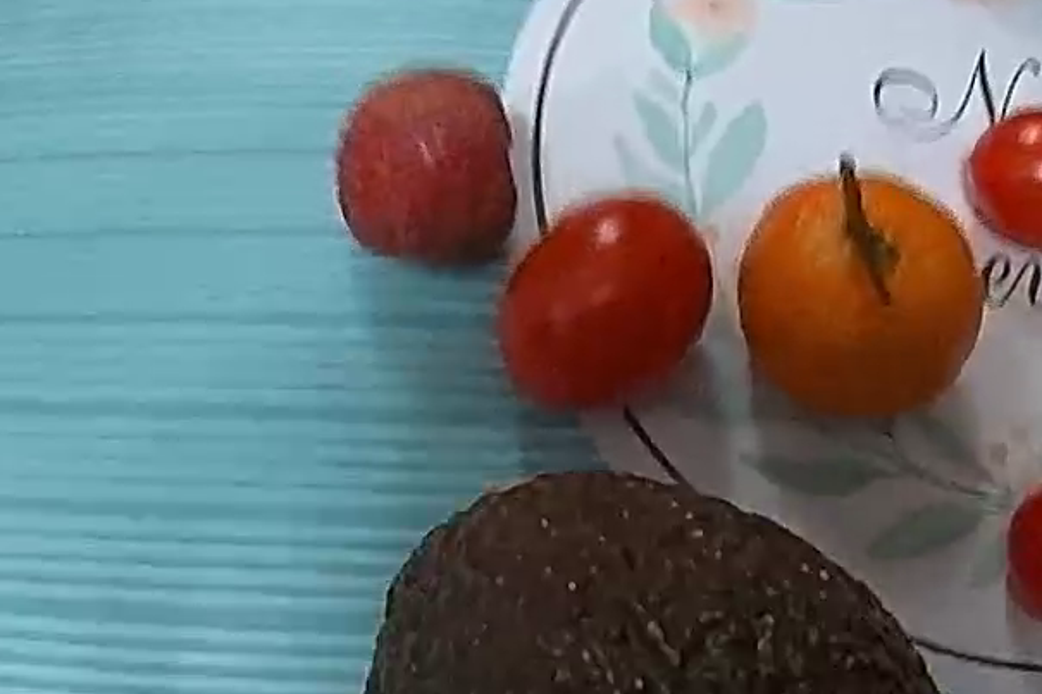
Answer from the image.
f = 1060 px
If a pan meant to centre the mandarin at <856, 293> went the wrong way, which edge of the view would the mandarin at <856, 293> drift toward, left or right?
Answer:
right
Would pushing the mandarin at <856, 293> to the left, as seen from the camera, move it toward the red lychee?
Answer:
yes
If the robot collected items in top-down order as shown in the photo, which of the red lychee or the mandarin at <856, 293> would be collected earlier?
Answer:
the red lychee
